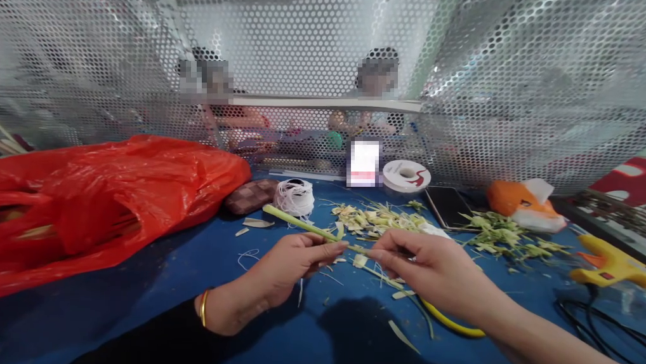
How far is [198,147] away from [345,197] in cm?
39.5

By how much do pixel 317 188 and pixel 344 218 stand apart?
157 millimetres

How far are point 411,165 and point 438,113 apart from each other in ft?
0.505

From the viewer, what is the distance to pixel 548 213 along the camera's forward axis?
39.7 cm

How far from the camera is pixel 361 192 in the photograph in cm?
51.9

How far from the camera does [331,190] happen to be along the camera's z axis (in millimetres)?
526

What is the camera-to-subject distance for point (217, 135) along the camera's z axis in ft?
1.685

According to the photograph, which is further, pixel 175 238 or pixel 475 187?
pixel 475 187

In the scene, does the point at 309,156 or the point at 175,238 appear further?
the point at 309,156

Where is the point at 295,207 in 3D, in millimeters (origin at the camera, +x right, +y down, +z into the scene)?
(-54, 65, 374)

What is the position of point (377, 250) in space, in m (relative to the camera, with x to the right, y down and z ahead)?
(0.058, 0.096, 0.205)

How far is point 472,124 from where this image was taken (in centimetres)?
45.1

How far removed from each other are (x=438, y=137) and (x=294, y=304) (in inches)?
20.52

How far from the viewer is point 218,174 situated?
343 millimetres

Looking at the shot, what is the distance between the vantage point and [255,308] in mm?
170

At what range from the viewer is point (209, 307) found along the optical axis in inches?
6.15

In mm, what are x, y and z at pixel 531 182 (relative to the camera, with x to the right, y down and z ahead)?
(437, 3, 447)

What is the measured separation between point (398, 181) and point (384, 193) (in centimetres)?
5.6

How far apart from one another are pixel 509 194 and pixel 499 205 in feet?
0.121

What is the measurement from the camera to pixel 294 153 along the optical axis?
625 mm
